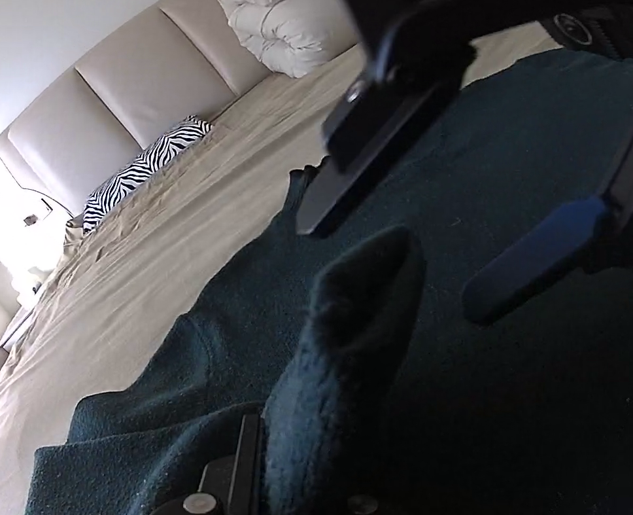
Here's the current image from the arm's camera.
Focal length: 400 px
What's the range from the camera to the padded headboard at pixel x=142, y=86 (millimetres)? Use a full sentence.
Along the camera's viewing axis, the padded headboard at pixel x=142, y=86 is 1417 millimetres out.
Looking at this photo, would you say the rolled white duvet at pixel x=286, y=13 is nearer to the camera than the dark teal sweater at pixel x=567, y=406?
No
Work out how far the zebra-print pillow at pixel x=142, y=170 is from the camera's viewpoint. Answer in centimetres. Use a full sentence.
Relative to the camera, the zebra-print pillow at pixel x=142, y=170 sits at a depth of 130.3 centimetres.
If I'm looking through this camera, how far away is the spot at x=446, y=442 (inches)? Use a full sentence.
From the lens, the spot at x=446, y=442 is about 4.9 inches away.
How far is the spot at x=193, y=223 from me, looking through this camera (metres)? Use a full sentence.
The z-distance from the camera to the spot at x=193, y=223 is 0.501 metres.
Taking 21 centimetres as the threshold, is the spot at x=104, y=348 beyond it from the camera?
Yes
